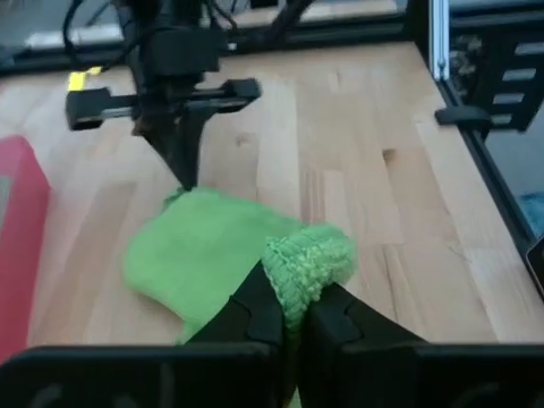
Quick check: how far is the spot at (368,283) from the spot at (125,221)? In cm, please. No need to be exact.

26 cm

closer one? the spot at (370,42) / the spot at (368,283)

The spot at (368,283)

how far away is the spot at (50,43) from the camera in this shot
In cm, please. No need to be exact.

68 cm

I want to know how far the spot at (450,211) is from the camera. In cm, please. No need to be exact.

36 cm

Does the camera see the spot at (523,53) at a greater distance than the spot at (195,66)? (yes/no)

Yes

the depth at the spot at (125,221)? In cm, please. No need to be exact.

39 cm

Can you measure the spot at (195,66) to the spot at (50,43)? In cm, please. No need to be exact.

56 cm

Between the spot at (523,53) and the spot at (370,42), how far is it? In cm, please. No need to be exact.

23 cm

